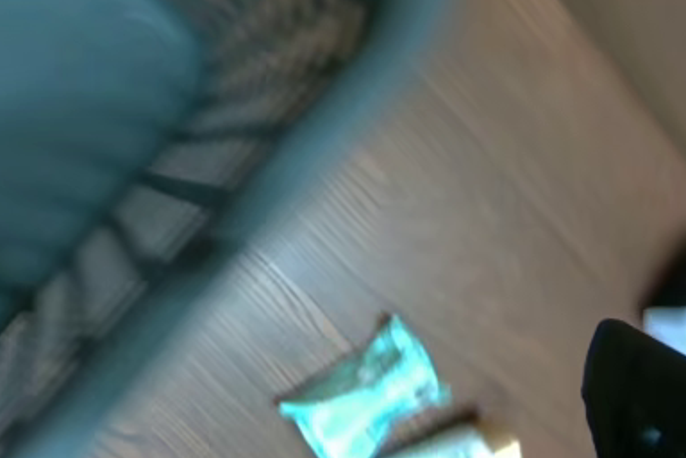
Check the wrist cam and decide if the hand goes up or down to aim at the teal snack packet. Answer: Should be down.
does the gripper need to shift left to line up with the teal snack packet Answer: No.
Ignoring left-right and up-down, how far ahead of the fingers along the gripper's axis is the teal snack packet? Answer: 24.2 centimeters along the approach axis.
